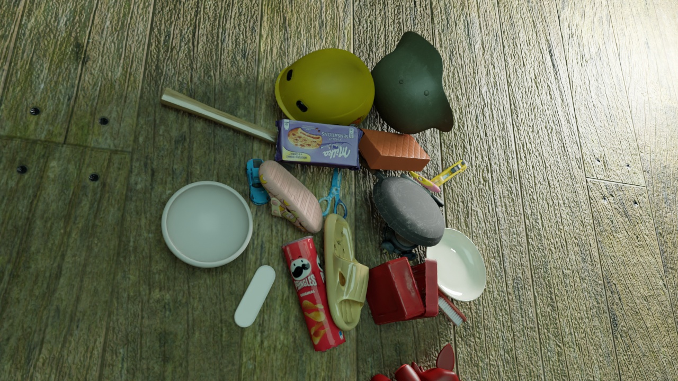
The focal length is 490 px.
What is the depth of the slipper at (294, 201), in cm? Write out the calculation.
Edges: (258, 173), (321, 229)
True span parallel to the image plane ≈ 18.5 cm
Span in the image = √((321 − 258)² + (229 − 173)²) = 84 px
Distance from the camera = focal length × true span ÷ span in the image = 490 × 18.5 ÷ 84 = 107.9 cm
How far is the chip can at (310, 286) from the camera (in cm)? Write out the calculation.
Edges: (297, 239), (331, 348)
True span parallel to the image plane ≈ 24.0 cm
Span in the image = √((331 − 297)² + (348 − 239)²) = 114 px
Distance from the camera = focal length × true span ÷ span in the image = 490 × 24.0 ÷ 114 = 103.2 cm
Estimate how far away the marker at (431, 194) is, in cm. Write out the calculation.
Edges: (401, 173), (444, 205)
True span parallel to the image plane ≈ 13.7 cm
Span in the image = √((444 − 401)² + (205 − 173)²) = 54 px
Distance from the camera = focal length × true span ÷ span in the image = 490 × 13.7 ÷ 54 = 124.3 cm
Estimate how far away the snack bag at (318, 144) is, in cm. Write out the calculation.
Edges: (277, 139), (358, 149)
True span parallel to the image plane ≈ 18.3 cm
Span in the image = √((358 − 277)² + (149 − 139)²) = 82 px
Distance from the camera = focal length × true span ÷ span in the image = 490 × 18.3 ÷ 82 = 109.4 cm
